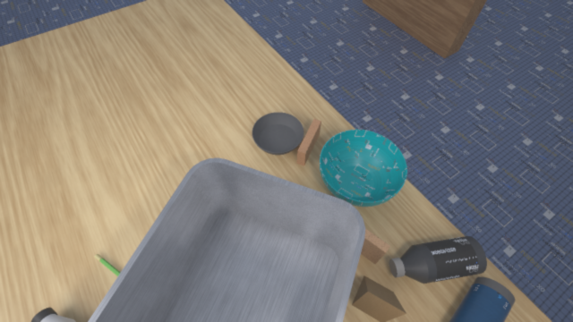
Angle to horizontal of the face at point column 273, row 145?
0°

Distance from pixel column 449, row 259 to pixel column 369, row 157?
24.4 centimetres

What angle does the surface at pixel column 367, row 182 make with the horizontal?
0°

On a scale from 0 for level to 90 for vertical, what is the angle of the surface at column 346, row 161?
37°

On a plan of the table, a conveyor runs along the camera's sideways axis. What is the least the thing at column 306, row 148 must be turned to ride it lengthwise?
66°

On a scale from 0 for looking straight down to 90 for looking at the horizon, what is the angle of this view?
33°

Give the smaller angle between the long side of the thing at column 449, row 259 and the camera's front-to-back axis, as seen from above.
80°

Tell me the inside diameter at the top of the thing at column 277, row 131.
11.1 centimetres

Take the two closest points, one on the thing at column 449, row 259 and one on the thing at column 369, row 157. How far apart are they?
8.4 centimetres

